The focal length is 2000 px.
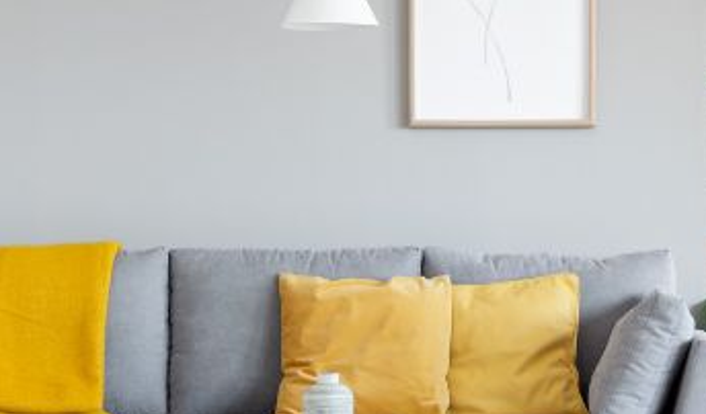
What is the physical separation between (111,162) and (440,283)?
1.04 m

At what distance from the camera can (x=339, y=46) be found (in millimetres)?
5693

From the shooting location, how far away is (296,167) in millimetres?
5678

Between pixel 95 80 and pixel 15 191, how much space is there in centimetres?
38

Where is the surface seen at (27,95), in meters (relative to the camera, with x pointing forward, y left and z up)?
(5.71, 0.91, 0.31)

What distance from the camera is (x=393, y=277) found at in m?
5.41

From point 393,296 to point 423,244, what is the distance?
43 cm

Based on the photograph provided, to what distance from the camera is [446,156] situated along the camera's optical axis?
5658mm

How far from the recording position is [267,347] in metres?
5.42

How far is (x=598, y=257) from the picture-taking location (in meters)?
5.58

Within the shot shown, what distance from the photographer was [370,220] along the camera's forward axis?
567 centimetres

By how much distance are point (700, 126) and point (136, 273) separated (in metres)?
1.62

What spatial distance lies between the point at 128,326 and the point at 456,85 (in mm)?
1141

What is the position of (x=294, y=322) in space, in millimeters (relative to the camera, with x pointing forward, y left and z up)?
(5313, 154, -308)

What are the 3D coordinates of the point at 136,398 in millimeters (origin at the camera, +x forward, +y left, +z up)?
(5390, 578, -514)

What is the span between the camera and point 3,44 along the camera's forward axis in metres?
5.72

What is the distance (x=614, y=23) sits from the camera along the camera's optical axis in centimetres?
563

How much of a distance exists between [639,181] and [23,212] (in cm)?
174
